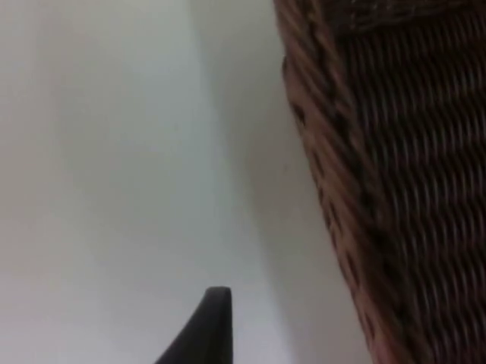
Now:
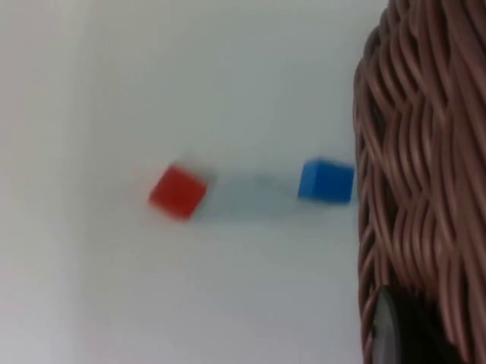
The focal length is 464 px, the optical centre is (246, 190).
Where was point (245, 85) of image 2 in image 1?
out of view
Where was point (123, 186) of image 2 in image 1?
out of view
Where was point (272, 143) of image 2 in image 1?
out of view
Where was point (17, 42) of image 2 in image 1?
out of view
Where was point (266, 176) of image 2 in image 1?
out of view
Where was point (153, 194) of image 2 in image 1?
out of view
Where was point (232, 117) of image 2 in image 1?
out of view
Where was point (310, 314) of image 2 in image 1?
out of view
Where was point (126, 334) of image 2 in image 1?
out of view
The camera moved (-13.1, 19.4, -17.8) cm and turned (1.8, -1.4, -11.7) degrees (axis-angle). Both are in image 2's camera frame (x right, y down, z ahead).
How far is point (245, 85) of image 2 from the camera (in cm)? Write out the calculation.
In image 1: out of view, so can't triangulate
Depth: about 34.8 cm
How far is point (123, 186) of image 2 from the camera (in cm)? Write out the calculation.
In image 1: out of view, so can't triangulate
Depth: about 31.4 cm
